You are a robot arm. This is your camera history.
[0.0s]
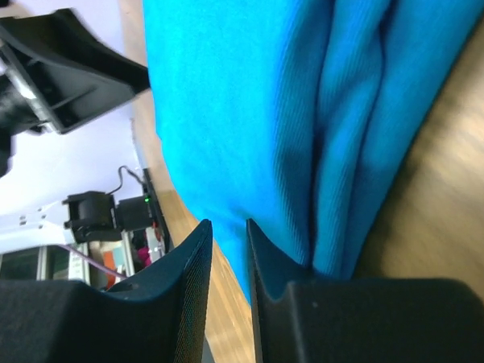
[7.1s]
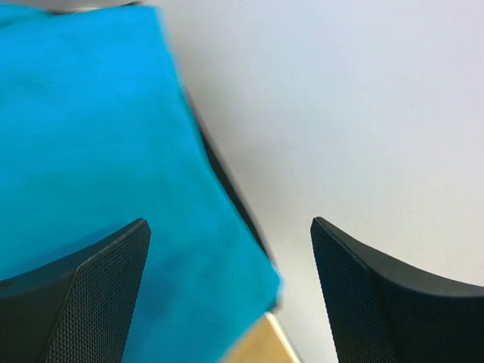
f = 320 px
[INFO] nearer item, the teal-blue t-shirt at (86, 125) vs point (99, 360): point (99, 360)
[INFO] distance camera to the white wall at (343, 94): 205 millimeters
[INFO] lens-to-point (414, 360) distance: 66 millimeters
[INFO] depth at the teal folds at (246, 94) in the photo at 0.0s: 117 millimeters
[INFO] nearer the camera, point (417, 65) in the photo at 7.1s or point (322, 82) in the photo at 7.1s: point (417, 65) in the photo at 7.1s
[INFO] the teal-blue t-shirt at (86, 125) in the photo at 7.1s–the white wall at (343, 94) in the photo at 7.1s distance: 154 millimeters
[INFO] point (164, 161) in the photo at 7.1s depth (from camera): 189 millimeters
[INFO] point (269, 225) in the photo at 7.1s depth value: 286 millimeters
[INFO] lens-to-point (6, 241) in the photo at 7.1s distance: 133 millimeters
